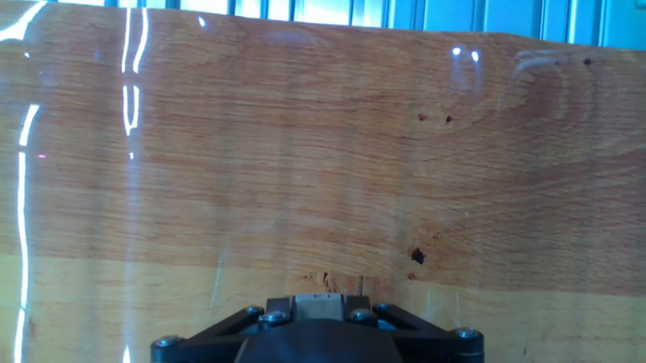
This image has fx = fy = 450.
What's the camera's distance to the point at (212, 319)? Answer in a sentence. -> The z-distance from the camera to the point at (212, 319) is 0.295 metres.
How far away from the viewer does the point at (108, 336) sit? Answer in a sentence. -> Looking through the camera, the point at (108, 336) is about 0.294 metres away.
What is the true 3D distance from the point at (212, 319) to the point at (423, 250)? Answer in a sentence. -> A straight line from the point at (212, 319) to the point at (423, 250) would be 0.143 metres long.
